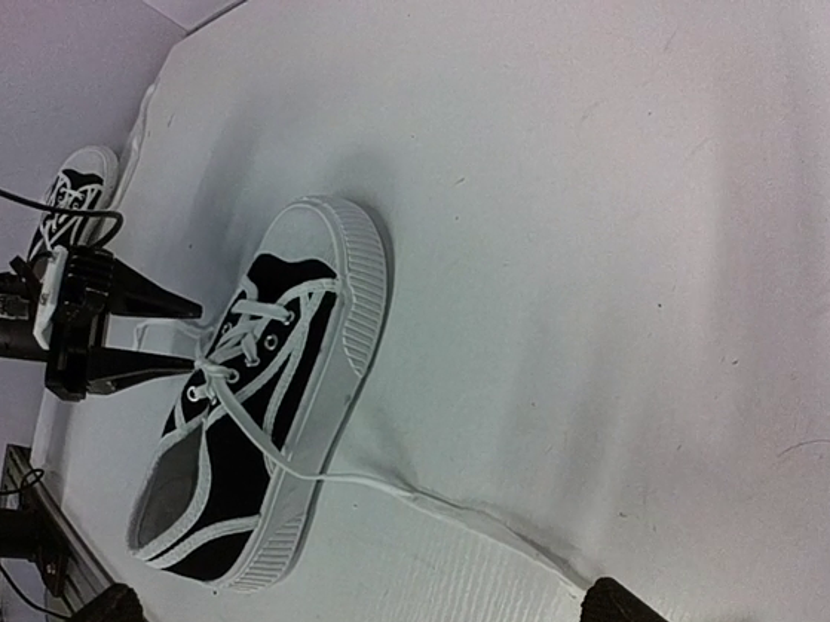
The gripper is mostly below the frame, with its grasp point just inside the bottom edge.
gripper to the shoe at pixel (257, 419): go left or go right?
left
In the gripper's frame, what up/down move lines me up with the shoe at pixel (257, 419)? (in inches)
2.2 down
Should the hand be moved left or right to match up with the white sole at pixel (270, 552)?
left
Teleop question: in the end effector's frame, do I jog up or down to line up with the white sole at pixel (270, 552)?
down
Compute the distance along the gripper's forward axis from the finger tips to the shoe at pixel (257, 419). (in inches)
6.1
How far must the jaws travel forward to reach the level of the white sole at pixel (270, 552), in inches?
5.1
